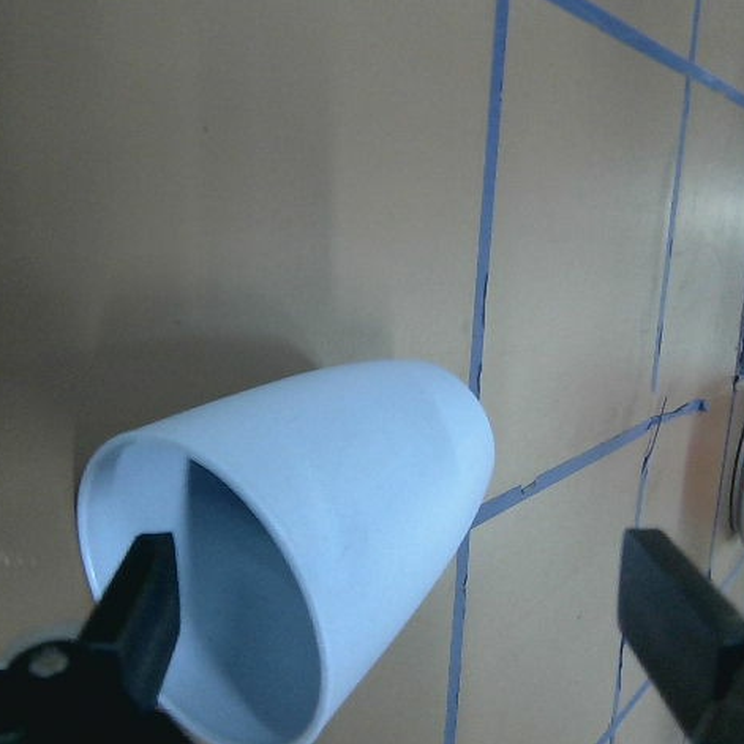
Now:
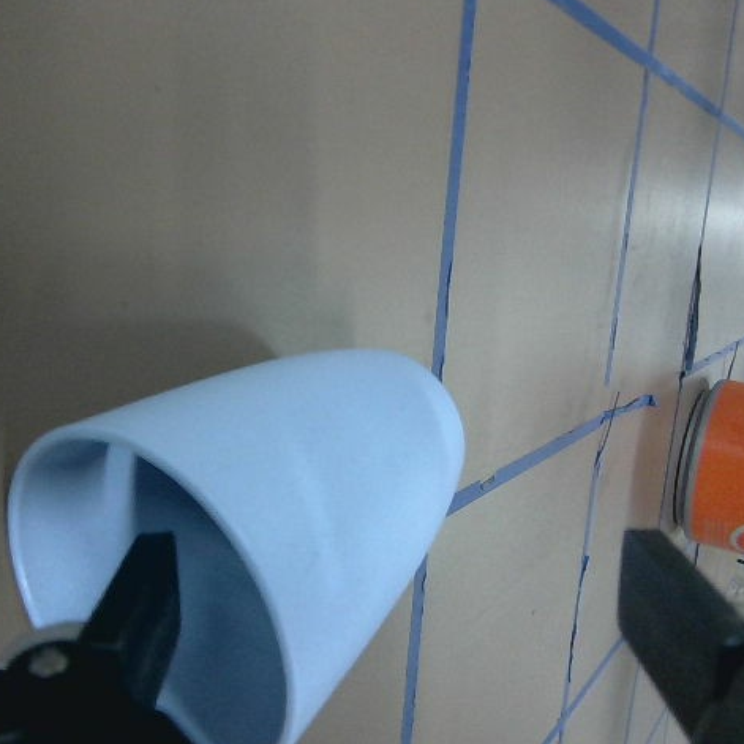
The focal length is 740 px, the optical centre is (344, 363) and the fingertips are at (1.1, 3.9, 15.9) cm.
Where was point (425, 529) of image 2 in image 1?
[453, 528]
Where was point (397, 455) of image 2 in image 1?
[424, 458]
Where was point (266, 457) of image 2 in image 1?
[303, 461]
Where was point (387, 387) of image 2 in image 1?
[418, 396]
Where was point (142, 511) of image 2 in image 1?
[196, 508]
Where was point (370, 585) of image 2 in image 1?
[398, 578]
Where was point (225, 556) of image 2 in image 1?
[267, 551]
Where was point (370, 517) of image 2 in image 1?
[399, 516]
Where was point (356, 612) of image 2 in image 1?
[384, 603]
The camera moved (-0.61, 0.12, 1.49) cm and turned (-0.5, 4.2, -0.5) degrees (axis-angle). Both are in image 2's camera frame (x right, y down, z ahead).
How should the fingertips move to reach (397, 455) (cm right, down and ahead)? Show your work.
Same point in image 1: (424, 458)
Lens distortion: small
With the camera's turn undone = (424, 458) rotated by (0.5, -4.2, 0.5) degrees = (369, 451)
Shift in x = 369 - 397 = -28 px
Pixels from centre = 369 - 344 = 25 px
Depth = (focal length * move right - pixels from centre * move ahead) / shift = (740 * (-0.61) - 25 * 1.49) / (-28) = (-451.4 - 37.25) / (-28) = -488.65 / (-28) = 17.5 cm
Right of the camera = (x - centre x) * depth / focal length = (397 - 344) * 17.5 / 740 = 1.3 cm
Down from the camera = (y - centre y) * depth / focal length = (455 - 363) * 17.5 / 740 = 2.2 cm
Offset = (right, down, depth) - fingertips = (1.3, 2.2, 17.5) - (1.1, 3.9, 15.9) = (0.2, -1.7, 1.6) cm
Between the fingers? no
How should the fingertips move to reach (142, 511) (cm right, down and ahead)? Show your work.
Same point in image 1: (196, 508)
Lens distortion: small
With the camera's turn undone = (196, 508) rotated by (0.5, -4.2, 0.5) degrees = (138, 502)
Shift in y = 502 - 511 = -9 px, too small to triangulate
Depth: about 18.9 cm
Right of the camera = (x - centre x) * depth / focal length = (142 - 344) * 18.9 / 740 = -5.2 cm
Down from the camera = (y - centre y) * depth / focal length = (511 - 363) * 18.9 / 740 = 3.8 cm
Offset = (right, down, depth) - fingertips = (-5.2, 3.8, 18.9) - (1.1, 3.9, 15.9) = (-6.3, -0.1, 3.0) cm
Between the fingers? no
